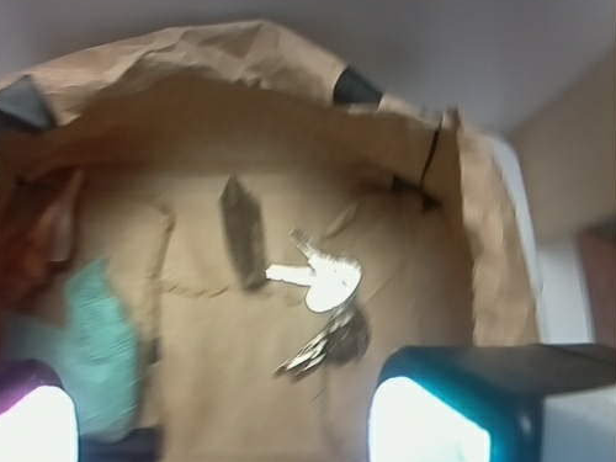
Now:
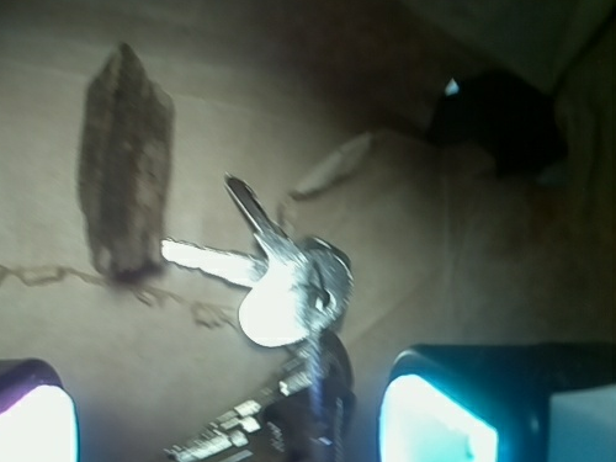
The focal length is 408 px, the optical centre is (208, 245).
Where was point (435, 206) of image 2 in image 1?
[400, 229]
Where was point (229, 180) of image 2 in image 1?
[292, 233]
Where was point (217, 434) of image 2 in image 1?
[304, 352]
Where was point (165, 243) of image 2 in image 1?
[267, 270]
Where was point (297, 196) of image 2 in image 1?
[327, 236]
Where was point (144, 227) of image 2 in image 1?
[258, 265]
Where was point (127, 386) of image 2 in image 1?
[260, 335]
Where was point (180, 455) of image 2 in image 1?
[288, 364]
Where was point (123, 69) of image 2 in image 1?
[236, 191]
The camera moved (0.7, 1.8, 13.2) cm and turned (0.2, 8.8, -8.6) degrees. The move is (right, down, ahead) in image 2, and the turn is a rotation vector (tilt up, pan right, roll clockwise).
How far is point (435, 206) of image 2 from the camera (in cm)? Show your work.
Match in image 1: (400, 229)
Lens distortion: small
Without the rotation = (400, 229) rotated by (-0.2, -8.8, 8.6) degrees = (328, 254)
Parallax in x = 328 - 435 = -107 px
Pixels from centre = 328 - 208 = 120 px
Depth = (focal length * move right - pixels from centre * move ahead) / parallax = (408 * 0.7 - 120 * 13.2) / (-107) = (285.6 - 1584) / (-107) = -1298.4 / (-107) = 12.1 cm
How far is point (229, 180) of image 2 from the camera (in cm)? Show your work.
Match in image 1: (292, 233)
Lens distortion: small
Without the rotation = (292, 233) rotated by (-0.2, -8.8, 8.6) degrees = (229, 242)
Parallax in y = 242 - 180 = 62 px
Pixels from centre = 242 - 245 = -3 px
Depth = (focal length * move down - pixels from centre * move ahead) / parallax = (408 * 1.8 - (-3) * 13.2) / 62 = (734.4 - (-39.6)) / 62 = 774 / 62 = 12.5 cm
